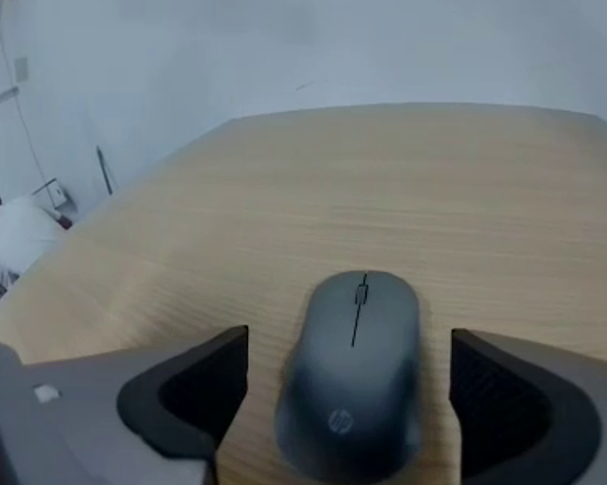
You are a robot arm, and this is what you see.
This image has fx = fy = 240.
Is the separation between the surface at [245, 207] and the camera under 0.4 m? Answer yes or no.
yes
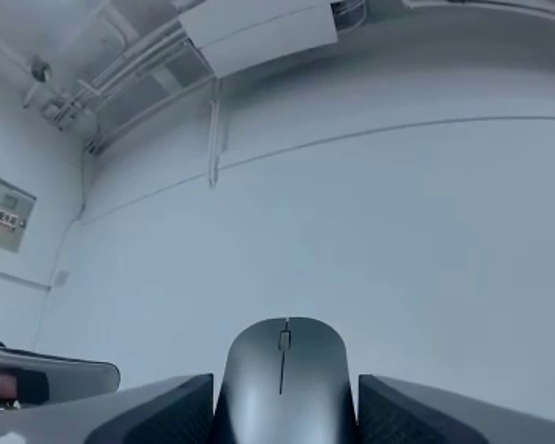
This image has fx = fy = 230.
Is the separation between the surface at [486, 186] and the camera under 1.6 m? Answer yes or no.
yes
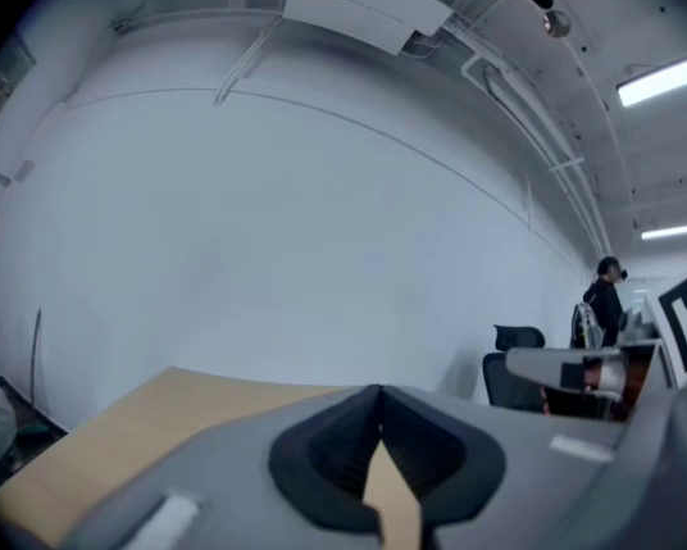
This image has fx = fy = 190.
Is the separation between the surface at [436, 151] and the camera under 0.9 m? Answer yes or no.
no
